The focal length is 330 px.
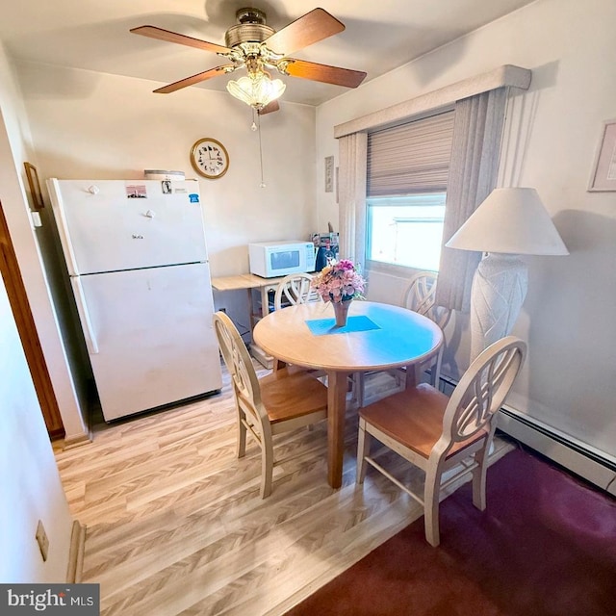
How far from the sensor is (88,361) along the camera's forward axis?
285 centimetres

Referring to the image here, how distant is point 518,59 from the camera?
1792mm

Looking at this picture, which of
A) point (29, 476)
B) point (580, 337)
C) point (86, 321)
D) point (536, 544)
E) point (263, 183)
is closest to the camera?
point (29, 476)

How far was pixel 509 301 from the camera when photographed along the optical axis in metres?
1.78

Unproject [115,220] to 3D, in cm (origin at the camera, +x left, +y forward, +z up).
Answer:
(120, 205, 54)

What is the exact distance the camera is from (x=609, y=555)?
4.61 feet

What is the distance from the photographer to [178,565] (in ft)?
4.61

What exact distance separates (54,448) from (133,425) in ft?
1.50

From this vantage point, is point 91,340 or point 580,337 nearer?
point 580,337

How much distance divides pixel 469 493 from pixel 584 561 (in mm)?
477

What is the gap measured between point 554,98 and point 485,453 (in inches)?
71.3

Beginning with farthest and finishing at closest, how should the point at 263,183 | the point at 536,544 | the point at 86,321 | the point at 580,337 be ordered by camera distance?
the point at 263,183
the point at 86,321
the point at 580,337
the point at 536,544

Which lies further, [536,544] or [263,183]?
[263,183]

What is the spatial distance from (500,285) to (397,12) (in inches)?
60.6

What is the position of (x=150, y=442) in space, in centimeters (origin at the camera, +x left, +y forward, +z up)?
(104, 217, -88)

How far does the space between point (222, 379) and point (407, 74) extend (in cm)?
279

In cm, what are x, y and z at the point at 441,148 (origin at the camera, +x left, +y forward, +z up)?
(-92, 227, 109)

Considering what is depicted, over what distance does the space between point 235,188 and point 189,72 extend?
0.94 meters

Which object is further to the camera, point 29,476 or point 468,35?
point 468,35

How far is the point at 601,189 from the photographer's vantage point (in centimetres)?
158

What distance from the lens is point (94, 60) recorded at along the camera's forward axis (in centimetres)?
221

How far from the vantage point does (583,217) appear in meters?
1.66

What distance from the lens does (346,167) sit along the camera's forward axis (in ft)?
9.56
